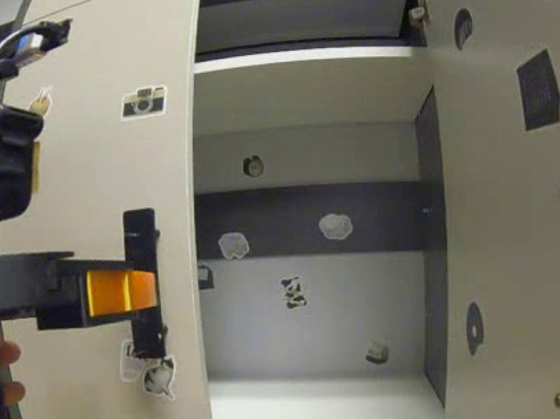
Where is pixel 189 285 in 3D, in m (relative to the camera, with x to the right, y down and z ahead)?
(-0.081, 0.073, 0.379)

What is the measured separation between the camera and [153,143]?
0.397 metres

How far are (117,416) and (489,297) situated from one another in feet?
1.154

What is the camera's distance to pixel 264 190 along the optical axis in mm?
674

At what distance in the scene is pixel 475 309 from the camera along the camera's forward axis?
28.2cm

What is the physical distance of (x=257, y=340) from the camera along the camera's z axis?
0.645 meters

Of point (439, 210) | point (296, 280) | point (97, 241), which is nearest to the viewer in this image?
point (97, 241)

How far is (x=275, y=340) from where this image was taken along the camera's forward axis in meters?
0.641

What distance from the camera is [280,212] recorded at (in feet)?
2.182

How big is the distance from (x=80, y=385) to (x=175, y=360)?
10.2 centimetres

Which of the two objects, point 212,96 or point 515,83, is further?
point 212,96

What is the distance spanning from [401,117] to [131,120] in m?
0.397

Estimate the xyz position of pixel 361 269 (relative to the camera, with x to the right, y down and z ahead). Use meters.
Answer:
(0.119, 0.099, 0.633)

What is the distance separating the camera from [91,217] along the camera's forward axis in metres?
0.383

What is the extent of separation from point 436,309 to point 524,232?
35.1 cm

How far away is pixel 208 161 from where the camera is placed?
69.5 cm

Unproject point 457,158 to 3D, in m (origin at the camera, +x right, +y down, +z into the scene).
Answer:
(0.139, -0.052, 0.334)

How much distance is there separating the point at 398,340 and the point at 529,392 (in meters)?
0.456

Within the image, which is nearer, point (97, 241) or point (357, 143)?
point (97, 241)

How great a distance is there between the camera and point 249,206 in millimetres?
674

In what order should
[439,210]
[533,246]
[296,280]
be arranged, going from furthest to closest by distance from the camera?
[296,280] > [439,210] > [533,246]

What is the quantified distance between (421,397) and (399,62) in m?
0.460
